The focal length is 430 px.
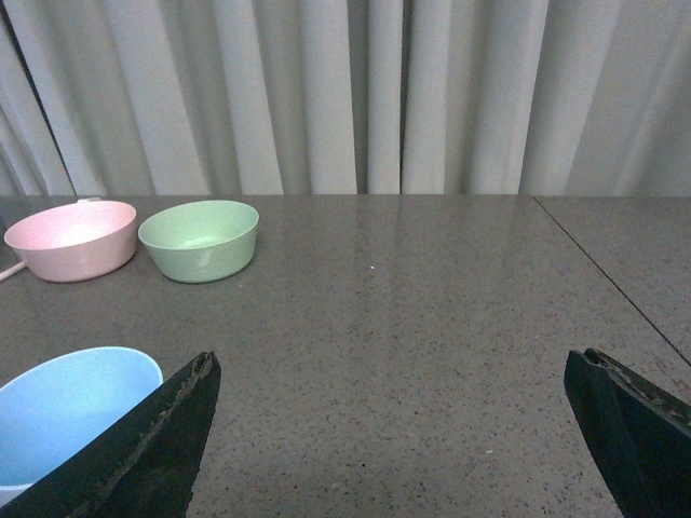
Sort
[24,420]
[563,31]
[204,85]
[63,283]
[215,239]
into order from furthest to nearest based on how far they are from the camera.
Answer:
[204,85] → [563,31] → [215,239] → [63,283] → [24,420]

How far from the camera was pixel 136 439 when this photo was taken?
6.9cm

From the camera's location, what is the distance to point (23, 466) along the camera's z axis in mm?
194

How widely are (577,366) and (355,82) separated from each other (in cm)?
53.9

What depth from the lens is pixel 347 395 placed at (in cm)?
29.2

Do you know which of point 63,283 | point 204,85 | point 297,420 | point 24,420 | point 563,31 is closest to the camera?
point 24,420

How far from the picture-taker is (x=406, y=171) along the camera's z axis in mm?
619

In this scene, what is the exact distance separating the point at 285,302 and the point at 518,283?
0.224m

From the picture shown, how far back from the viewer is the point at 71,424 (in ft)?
0.704

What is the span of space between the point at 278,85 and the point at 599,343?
18.86 inches

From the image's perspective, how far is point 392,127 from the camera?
581mm

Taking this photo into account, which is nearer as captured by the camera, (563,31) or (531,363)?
(531,363)

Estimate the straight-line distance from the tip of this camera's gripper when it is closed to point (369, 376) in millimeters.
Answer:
216

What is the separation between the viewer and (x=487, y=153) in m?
0.603

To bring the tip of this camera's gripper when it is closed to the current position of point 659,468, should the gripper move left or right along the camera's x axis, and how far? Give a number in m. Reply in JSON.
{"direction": "right", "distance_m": 0.047}

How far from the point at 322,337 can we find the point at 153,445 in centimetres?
27.7

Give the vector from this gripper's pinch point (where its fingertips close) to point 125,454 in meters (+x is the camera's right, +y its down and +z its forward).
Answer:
(-0.042, 0.007, -0.034)

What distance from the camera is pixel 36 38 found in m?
0.527

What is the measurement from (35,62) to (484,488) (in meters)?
0.680

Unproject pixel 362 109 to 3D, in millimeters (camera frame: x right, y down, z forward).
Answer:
(22, -212, 587)

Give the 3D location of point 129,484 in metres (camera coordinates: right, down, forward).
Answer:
(-0.033, 0.034, 0.065)

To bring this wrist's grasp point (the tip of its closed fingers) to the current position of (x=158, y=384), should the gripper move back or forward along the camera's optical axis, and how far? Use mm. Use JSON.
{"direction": "forward", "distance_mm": 103}

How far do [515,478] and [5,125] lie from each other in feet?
2.423

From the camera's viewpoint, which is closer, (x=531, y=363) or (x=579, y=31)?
(x=531, y=363)

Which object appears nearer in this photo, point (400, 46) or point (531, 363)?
point (531, 363)

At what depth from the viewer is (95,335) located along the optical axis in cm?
35.2

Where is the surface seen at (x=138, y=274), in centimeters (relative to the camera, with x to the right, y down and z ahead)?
(-20.9, 1.1, 43.2)
